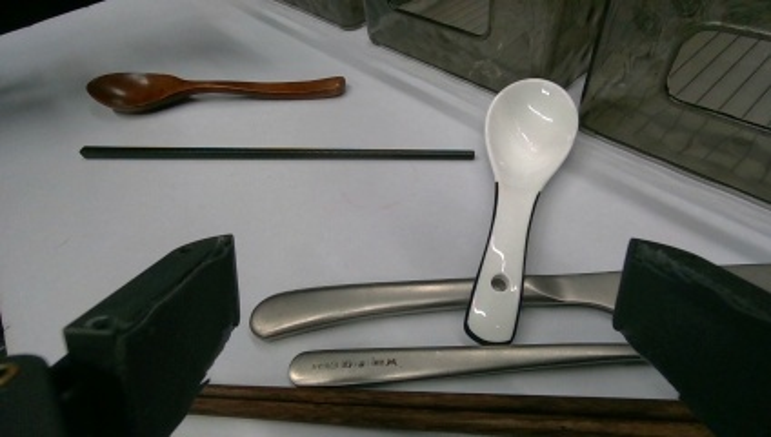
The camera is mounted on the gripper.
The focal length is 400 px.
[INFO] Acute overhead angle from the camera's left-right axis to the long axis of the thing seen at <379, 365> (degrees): 1
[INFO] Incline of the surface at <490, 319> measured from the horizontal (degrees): 24
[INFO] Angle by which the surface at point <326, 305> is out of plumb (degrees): 83
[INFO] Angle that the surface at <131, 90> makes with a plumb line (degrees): 72
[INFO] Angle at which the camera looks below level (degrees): 48
